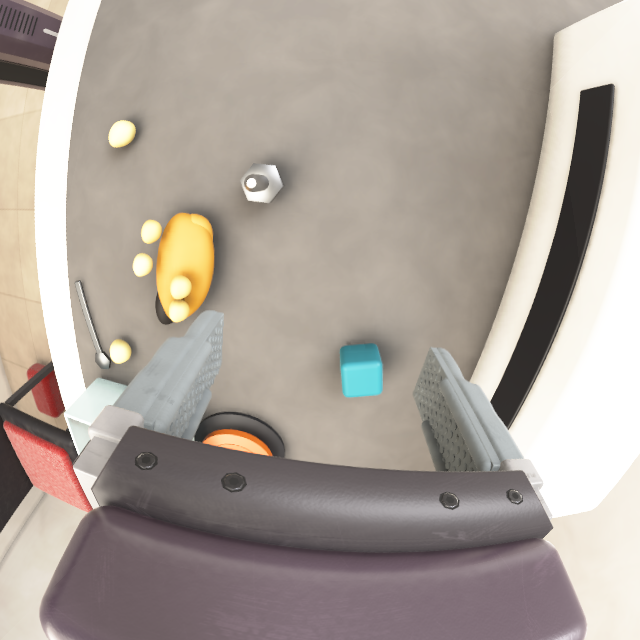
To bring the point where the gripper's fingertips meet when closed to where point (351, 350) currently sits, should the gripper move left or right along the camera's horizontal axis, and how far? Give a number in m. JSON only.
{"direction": "right", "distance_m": 0.033}

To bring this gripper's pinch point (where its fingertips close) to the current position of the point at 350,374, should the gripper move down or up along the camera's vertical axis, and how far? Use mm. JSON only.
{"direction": "down", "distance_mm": 40}

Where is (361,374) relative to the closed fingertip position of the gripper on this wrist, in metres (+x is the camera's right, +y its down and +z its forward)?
(0.041, 0.040, 0.191)

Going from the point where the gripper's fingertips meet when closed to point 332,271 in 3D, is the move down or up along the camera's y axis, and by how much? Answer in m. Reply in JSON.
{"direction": "up", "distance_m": 0.069}

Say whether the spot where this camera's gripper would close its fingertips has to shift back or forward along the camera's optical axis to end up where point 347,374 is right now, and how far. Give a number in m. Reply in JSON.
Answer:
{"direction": "forward", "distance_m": 0.191}

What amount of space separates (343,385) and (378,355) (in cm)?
5.0

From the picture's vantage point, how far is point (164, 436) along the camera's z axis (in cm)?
6.1

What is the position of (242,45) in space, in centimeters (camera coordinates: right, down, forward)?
(-8.0, -28.3, 25.5)

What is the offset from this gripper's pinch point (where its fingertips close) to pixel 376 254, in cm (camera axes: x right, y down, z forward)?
(5.8, -8.6, 19.0)

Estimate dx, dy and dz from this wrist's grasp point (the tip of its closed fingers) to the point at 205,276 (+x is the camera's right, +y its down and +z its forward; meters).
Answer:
(-0.119, -0.061, 0.171)

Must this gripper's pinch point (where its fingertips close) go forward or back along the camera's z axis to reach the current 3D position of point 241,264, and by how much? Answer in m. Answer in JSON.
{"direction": "forward", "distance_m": 0.198}

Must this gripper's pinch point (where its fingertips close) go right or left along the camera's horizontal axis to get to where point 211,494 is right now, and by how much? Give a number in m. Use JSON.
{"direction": "left", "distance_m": 0.021}

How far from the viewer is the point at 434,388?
134mm

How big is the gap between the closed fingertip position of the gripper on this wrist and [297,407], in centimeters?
29.0

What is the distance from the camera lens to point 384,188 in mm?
315

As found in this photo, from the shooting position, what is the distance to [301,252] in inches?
13.55

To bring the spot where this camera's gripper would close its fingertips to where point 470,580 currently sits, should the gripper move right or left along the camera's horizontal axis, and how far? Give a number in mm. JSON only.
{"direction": "right", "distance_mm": 23}

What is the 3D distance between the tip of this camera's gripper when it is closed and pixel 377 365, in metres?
0.20

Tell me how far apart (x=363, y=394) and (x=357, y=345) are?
0.187 ft

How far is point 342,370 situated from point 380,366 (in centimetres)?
4.0
